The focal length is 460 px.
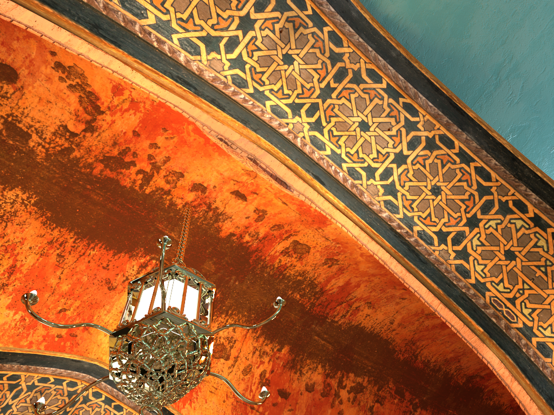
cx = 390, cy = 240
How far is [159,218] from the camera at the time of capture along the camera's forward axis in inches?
158

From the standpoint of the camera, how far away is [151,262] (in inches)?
159

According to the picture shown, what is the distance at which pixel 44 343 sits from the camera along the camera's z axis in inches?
130

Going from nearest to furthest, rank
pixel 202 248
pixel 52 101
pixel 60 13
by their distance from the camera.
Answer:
pixel 60 13 < pixel 52 101 < pixel 202 248

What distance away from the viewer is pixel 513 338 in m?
3.11

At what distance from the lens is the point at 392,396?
5568 mm

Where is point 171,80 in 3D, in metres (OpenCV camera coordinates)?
(-1.24, -0.91, 2.61)

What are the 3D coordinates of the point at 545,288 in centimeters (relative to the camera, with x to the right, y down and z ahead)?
(106, 33, 310)

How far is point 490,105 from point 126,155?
9.63 ft

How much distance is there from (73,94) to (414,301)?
357 centimetres

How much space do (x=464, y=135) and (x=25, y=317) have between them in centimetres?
336

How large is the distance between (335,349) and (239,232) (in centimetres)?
174

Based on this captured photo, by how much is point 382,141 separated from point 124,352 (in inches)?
79.8

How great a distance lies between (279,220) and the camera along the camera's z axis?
4228 millimetres

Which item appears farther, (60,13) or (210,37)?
(210,37)

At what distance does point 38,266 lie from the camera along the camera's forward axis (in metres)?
3.49

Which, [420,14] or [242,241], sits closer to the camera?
[420,14]

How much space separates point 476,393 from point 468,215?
3901mm

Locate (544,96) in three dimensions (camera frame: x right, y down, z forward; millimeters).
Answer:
(1255, -1171, 3755)

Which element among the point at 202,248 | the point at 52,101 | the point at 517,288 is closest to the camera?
the point at 517,288

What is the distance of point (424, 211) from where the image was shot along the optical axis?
3.32m

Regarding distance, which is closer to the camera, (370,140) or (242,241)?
(370,140)

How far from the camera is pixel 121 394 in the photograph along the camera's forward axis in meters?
3.63
